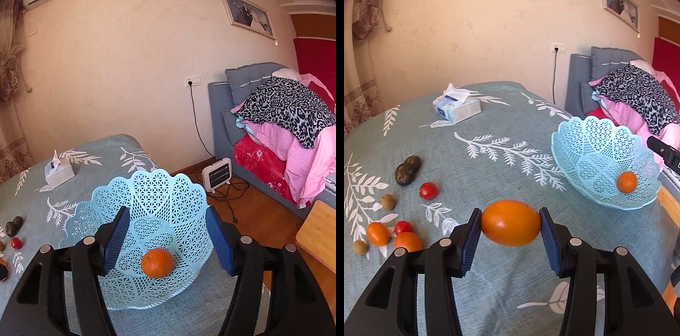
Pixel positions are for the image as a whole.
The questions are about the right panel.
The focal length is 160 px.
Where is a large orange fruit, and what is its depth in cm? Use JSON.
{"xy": [511, 223], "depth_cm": 9.8}
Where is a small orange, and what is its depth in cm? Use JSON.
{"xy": [626, 182], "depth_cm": 21.4}
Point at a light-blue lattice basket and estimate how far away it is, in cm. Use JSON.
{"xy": [587, 145], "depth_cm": 30.7}
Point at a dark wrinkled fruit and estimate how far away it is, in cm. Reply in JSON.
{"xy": [407, 171], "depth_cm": 24.5}
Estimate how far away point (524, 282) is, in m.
0.15
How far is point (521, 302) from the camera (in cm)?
13.4
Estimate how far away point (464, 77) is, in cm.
102.1
